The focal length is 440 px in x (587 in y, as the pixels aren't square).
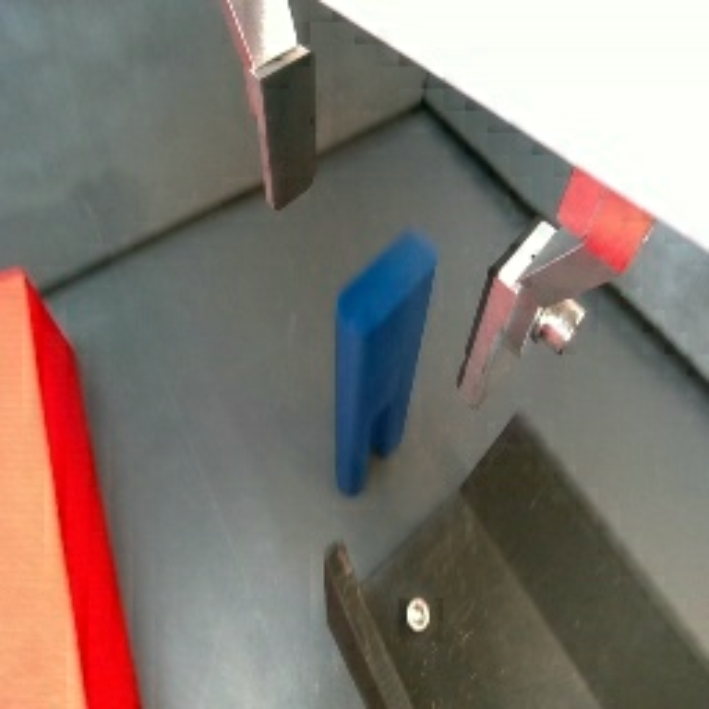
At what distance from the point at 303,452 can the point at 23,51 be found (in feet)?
0.752

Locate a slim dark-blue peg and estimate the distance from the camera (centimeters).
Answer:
(380, 361), 15.3 centimeters

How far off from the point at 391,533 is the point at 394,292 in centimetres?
10.3

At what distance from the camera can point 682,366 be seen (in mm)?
252

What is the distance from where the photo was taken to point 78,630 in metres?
0.143

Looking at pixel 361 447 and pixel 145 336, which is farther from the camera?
pixel 145 336

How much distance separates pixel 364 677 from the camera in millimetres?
146

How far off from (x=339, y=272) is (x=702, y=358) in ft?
0.690

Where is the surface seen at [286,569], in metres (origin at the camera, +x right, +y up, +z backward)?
(-0.027, -0.073, -0.198)

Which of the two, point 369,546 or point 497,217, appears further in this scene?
point 497,217

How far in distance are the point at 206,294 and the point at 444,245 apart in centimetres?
15.7

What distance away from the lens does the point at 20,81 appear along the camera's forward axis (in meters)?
0.242

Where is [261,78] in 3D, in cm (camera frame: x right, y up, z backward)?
(-2.2, 5.5, -11.4)

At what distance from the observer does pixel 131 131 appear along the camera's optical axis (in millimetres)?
267

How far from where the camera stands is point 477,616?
0.606 ft

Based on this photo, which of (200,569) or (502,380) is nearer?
(200,569)

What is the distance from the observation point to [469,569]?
19.3 cm

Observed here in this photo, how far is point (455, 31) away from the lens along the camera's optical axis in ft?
0.247
